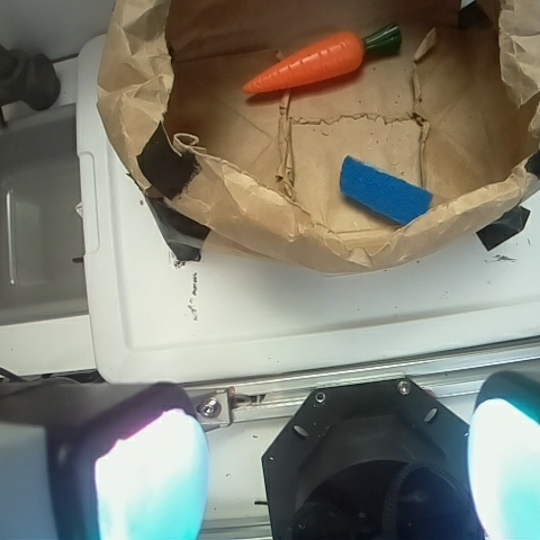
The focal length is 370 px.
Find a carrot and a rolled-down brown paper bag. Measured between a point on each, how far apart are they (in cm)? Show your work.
Carrot: at (314, 62), depth ≈ 27.5 cm
Rolled-down brown paper bag: at (253, 214), depth ≈ 16.6 cm
Difference in the image plane ≈ 13.6 cm
Depth difference = 27.5 - 16.6 = 10.9 cm
Total distance = sqrt(difference in the image plane^2 + depth difference^2) = sqrt(13.6^2 + 10.9^2) = 17.4 cm
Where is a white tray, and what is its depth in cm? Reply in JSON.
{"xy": [353, 321], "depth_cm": 28.2}
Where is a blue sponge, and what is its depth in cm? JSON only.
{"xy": [385, 189], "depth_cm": 26.9}
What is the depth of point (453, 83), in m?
0.29
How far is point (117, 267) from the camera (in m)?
0.29
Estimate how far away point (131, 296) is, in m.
0.29
